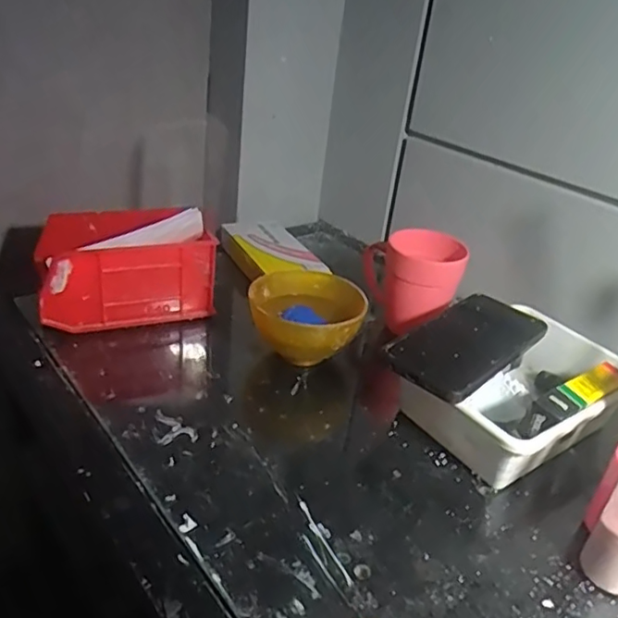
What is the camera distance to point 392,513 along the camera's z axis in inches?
16.73

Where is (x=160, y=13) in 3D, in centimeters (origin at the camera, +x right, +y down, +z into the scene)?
(-15.1, -30.2, 60.9)

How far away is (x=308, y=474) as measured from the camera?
449mm

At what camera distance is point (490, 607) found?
0.37 m

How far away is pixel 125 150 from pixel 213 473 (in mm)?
470

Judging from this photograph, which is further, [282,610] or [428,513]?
[428,513]

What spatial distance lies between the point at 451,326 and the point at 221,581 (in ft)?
0.92

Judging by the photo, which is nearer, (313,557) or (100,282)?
(313,557)

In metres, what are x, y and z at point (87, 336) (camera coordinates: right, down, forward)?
(-0.211, 0.026, 0.567)

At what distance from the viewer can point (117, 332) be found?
1.886 feet

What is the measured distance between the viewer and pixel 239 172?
0.77m

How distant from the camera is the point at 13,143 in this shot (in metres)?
0.61

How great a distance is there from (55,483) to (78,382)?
205mm

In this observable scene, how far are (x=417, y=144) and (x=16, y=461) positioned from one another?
1.941 feet

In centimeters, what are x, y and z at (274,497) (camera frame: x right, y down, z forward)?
(-2.5, 13.5, 42.6)

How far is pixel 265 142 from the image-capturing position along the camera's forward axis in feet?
2.56

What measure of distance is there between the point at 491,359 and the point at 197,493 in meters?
0.25

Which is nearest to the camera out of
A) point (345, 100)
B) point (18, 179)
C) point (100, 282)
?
point (100, 282)

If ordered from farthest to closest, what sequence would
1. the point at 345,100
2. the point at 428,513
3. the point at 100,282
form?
the point at 345,100
the point at 100,282
the point at 428,513

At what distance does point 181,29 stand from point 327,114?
0.751 feet

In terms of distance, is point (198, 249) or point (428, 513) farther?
point (198, 249)

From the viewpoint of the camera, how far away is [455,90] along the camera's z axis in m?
0.74

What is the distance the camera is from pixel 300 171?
842 mm
